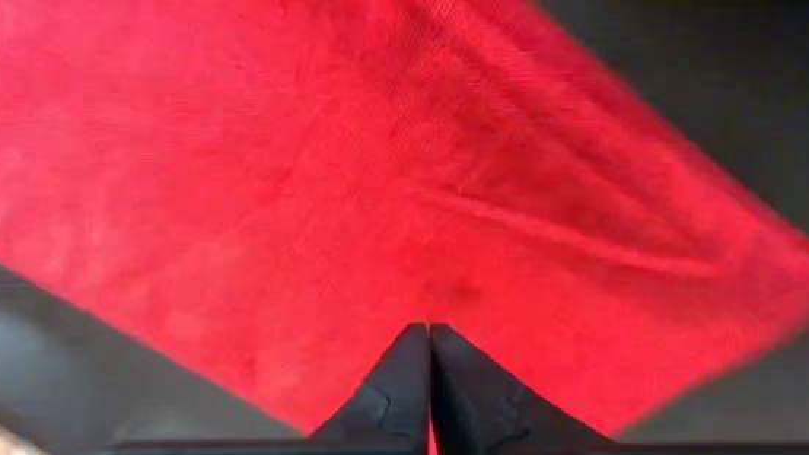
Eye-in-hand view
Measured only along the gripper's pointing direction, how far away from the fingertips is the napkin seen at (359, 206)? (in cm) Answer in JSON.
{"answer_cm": 2.5}

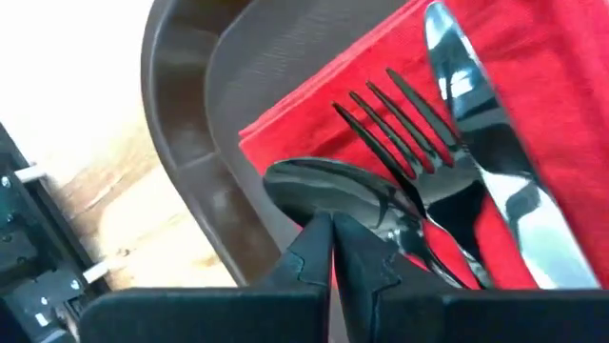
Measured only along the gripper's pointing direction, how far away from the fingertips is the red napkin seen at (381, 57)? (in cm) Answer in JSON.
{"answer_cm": 1.0}

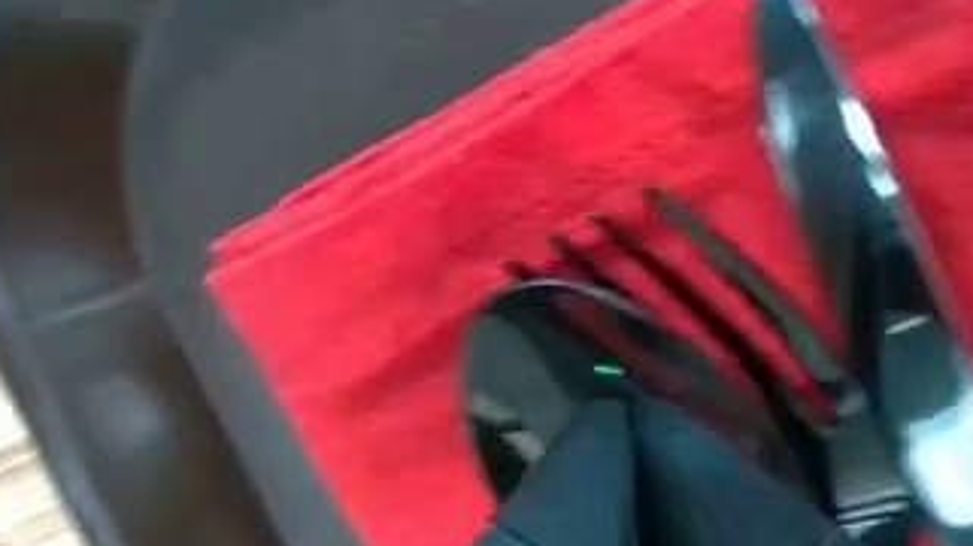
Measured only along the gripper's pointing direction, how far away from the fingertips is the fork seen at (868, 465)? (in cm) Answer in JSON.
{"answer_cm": 0.8}

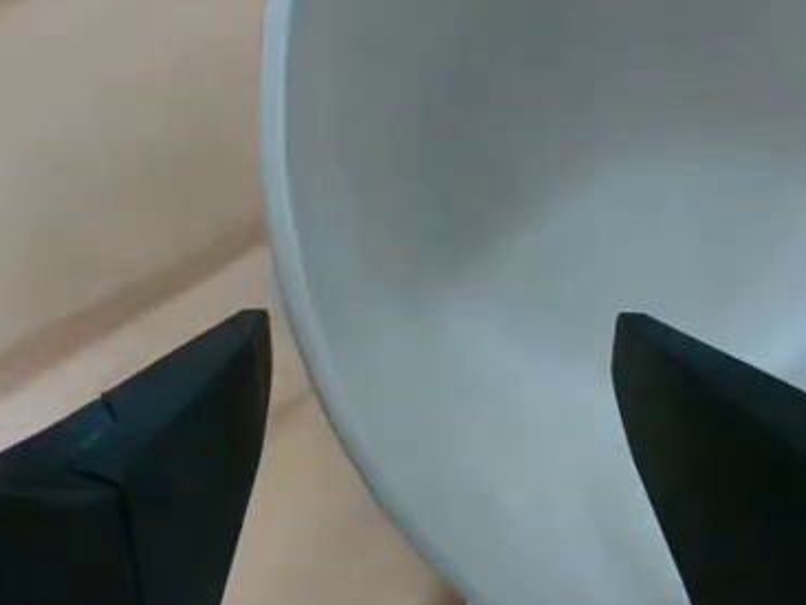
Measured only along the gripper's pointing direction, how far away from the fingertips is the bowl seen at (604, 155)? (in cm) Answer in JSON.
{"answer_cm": 6.3}

